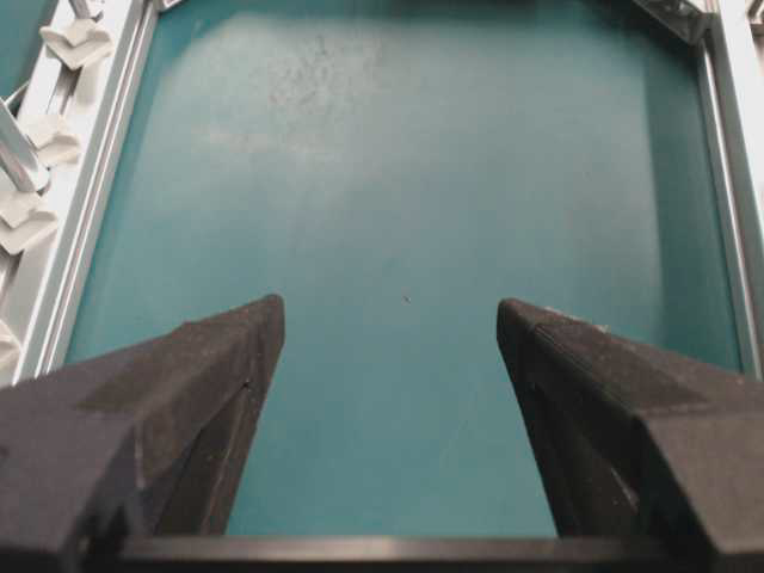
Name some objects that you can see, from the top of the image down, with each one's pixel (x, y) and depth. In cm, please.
beige plastic clip: [85, 42]; 28.9 cm
beige plastic clip: [51, 136]; 26.7 cm

